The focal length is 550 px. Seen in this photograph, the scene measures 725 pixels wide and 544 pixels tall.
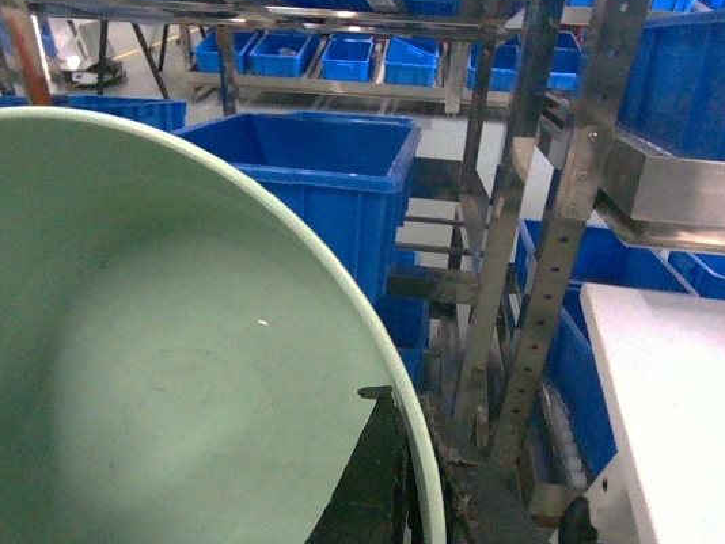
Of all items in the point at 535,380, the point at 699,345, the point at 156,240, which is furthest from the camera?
the point at 535,380

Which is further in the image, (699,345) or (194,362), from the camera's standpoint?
(699,345)

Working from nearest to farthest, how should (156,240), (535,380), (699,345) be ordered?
(156,240) → (699,345) → (535,380)

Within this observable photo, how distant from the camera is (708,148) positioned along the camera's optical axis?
0.639 meters

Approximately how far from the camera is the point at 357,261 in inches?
26.04

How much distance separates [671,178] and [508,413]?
52.3 centimetres

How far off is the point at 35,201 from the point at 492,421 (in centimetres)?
102.6

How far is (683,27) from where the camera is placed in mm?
725

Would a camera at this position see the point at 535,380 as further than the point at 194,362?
Yes

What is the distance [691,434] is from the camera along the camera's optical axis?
49.6 centimetres

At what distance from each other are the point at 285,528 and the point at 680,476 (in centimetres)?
45.9

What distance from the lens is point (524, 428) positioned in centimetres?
98.1

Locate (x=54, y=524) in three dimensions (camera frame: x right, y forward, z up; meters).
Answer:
(-0.069, 0.119, -0.056)

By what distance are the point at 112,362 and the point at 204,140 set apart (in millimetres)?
835

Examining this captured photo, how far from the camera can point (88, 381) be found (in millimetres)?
122

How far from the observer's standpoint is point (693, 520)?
41.8 cm

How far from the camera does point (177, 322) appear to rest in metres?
0.118

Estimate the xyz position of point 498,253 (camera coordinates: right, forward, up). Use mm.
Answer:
(194, 781, 26)

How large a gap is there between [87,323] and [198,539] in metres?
0.054

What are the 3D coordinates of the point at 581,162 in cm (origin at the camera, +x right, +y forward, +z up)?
(28.8, 72.3, 14.4)

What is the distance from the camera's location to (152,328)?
119 mm

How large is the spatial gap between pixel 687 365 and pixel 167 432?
61.0cm

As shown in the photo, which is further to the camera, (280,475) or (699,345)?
(699,345)
